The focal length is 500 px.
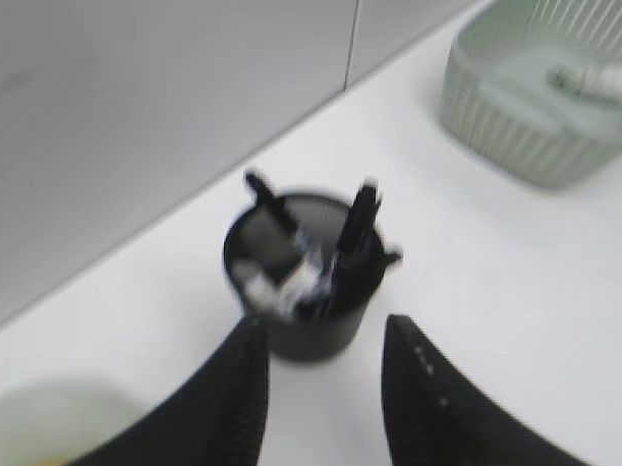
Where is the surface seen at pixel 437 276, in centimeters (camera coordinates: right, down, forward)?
(8.6, 2.9, 34.2)

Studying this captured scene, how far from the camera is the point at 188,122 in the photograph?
14.07 inches

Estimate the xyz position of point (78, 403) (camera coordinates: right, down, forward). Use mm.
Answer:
(-134, 98, 295)

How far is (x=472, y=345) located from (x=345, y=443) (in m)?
0.100

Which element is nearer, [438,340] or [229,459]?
[229,459]

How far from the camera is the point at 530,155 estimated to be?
0.362m

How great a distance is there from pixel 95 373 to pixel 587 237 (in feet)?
1.118

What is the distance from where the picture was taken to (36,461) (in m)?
0.291

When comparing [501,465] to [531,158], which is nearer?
[501,465]

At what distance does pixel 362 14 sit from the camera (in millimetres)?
422

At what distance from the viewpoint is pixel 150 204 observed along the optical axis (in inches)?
14.26

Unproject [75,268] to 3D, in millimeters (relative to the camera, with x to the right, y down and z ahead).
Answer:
(-159, 24, 343)

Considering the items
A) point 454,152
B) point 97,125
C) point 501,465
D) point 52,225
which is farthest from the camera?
point 454,152

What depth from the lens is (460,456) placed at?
0.067m

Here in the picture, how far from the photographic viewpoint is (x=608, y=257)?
0.350 m

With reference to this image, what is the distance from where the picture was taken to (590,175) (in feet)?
1.242

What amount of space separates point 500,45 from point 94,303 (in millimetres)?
375

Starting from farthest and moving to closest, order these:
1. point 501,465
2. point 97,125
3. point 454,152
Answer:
point 454,152
point 97,125
point 501,465

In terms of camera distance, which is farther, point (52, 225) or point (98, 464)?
point (52, 225)

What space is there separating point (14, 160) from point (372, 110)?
25.3 centimetres

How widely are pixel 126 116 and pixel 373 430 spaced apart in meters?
0.242

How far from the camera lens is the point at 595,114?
1.357ft

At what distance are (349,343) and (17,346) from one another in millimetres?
208
